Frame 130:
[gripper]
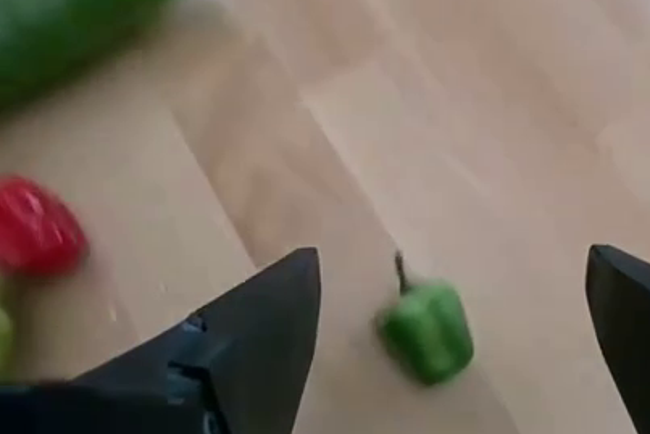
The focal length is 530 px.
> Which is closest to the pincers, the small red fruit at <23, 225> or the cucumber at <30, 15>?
the small red fruit
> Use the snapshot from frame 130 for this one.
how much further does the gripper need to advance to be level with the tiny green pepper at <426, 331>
approx. 5.2 cm
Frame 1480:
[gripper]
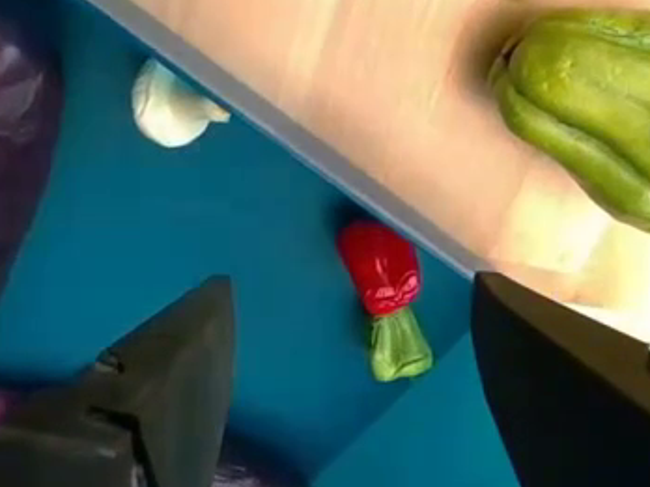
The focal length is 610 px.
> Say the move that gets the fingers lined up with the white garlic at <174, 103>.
left 4.7 cm, up 1.8 cm
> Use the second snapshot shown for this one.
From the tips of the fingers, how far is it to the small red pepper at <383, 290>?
approx. 12.1 cm
